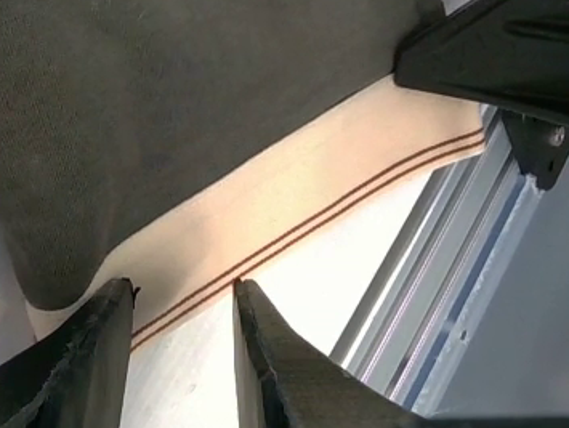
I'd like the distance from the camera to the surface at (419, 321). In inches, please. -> 11.1in
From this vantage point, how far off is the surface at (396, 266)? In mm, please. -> 258mm
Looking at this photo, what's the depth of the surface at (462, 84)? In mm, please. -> 193mm
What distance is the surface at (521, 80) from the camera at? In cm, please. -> 18.4cm
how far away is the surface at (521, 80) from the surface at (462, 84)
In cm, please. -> 1.7cm
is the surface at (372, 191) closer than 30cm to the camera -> yep
